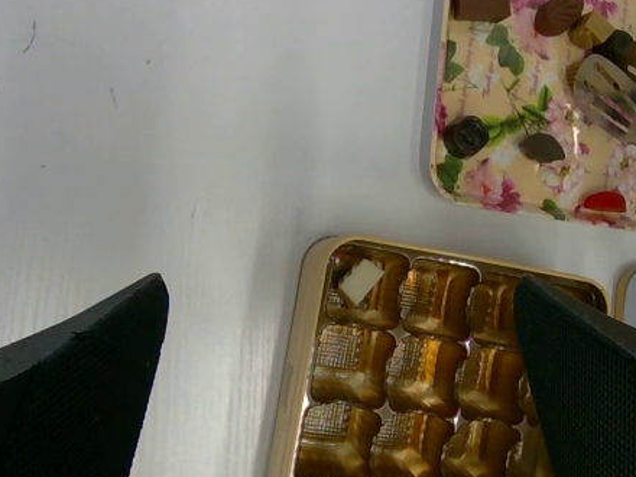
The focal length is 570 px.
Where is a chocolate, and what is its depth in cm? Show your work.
Position in the image: (474, 3)
Edge pixels: (453, 1), (509, 4)
Size in pixels = √((509 − 453)² + (4 − 1)²) = 56 px
Physical size ≈ 3.8 cm
Distance from the camera = focal length × physical size / size in pixels = 570 × 3.8 / 56 = 38.7 cm
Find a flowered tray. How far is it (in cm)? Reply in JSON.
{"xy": [503, 72], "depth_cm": 38.5}
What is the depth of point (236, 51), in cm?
34.0
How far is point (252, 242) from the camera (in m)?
0.339
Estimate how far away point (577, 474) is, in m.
0.110
